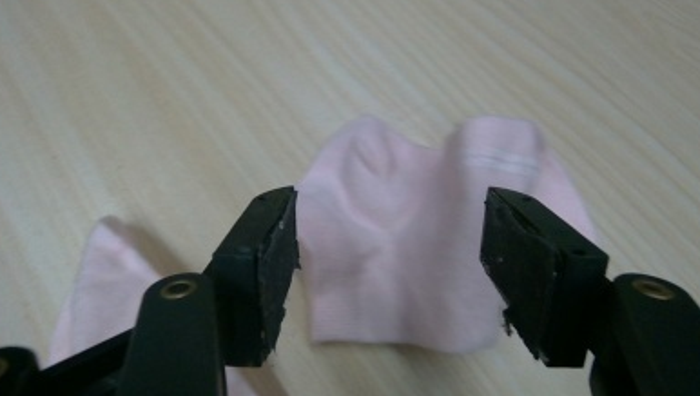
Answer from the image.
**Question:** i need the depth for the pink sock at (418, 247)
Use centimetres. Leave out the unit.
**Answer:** 16.5

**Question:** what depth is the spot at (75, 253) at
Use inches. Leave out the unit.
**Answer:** 6.2

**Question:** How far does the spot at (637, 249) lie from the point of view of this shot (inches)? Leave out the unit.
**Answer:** 6.7

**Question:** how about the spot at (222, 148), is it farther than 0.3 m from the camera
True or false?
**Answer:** false

